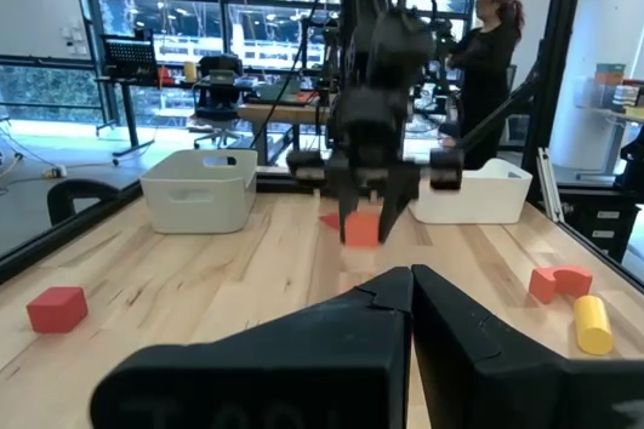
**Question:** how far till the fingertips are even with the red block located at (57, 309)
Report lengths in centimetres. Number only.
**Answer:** 20

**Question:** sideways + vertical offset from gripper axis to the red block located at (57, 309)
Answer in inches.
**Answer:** 12 to the left, 6 down

